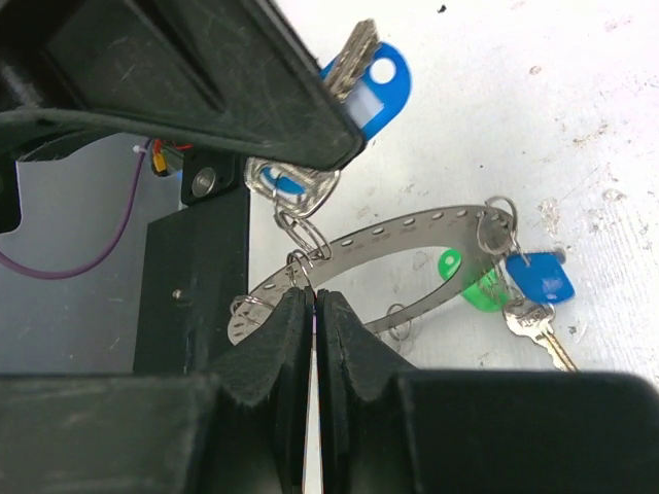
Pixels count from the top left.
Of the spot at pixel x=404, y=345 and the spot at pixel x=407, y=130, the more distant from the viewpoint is the spot at pixel x=407, y=130.
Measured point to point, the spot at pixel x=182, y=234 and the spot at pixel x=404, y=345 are two hundred forty-eight millimetres apart.
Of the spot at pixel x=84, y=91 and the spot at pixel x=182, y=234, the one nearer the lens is the spot at pixel x=84, y=91.
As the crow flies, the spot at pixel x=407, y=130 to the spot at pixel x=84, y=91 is two hundred forty-seven millimetres.
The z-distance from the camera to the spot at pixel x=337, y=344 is ninety-six millimetres.
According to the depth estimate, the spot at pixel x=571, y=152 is two hundred sixty-one millimetres from the camera.
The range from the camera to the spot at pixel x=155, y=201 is four hundred sixty-eight millimetres.
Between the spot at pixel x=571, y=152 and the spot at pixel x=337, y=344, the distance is two hundred twenty-nine millimetres.
